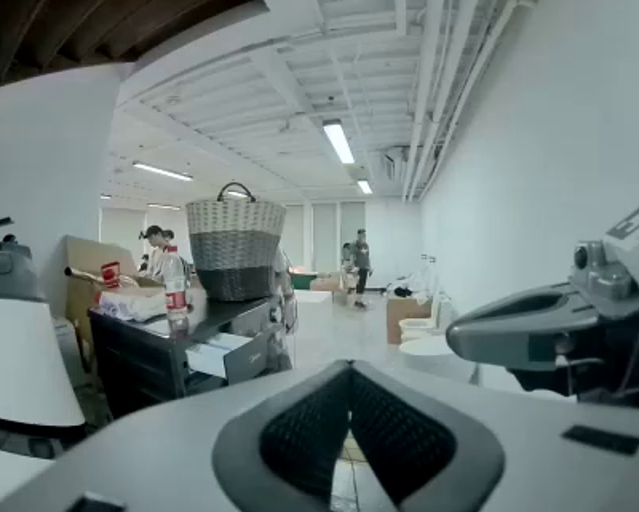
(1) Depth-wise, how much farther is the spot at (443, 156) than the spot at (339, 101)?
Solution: Around 1.3 feet.
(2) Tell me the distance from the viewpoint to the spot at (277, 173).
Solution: Around 15.1 feet.
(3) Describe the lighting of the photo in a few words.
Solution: Bright, with overhead ceiling lights.
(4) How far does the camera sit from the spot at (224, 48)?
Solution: Around 4.1 feet.
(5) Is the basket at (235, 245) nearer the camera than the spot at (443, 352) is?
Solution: Yes.
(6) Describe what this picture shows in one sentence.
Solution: A wide-angle view from a robot's gripper shows a white-walled room with a woven basket and a bottle on a dark cabinet with an open drawer, and people in the background.
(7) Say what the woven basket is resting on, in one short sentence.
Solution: The woven basket is on top of the dark cabinet.
